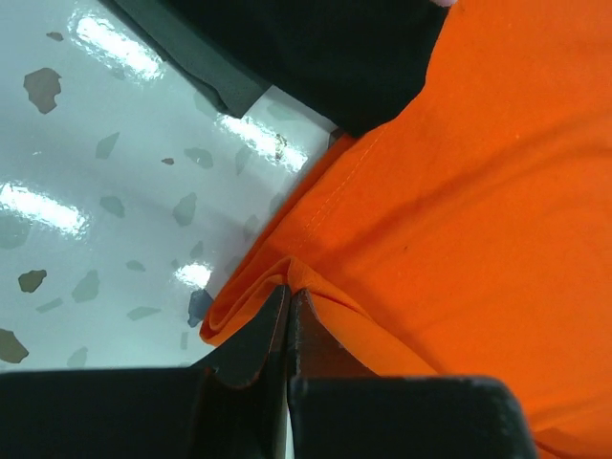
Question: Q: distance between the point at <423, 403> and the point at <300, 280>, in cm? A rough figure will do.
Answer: 13

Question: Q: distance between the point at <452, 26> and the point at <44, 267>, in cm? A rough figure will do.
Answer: 23

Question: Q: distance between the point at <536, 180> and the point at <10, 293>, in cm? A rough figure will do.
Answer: 30

